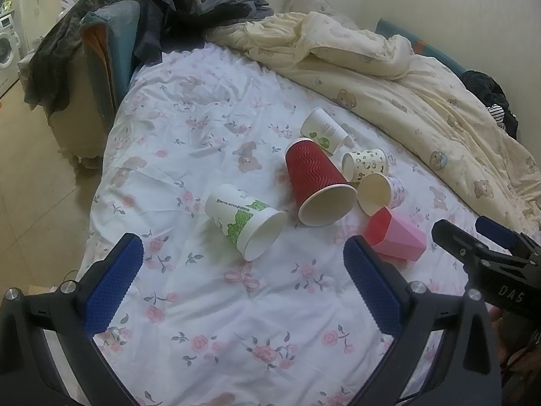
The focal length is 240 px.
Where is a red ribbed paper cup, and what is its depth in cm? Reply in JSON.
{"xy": [323, 194], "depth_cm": 29.3}
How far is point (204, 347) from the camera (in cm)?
18.8
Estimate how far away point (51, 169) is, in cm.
89.4
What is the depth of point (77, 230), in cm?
72.5
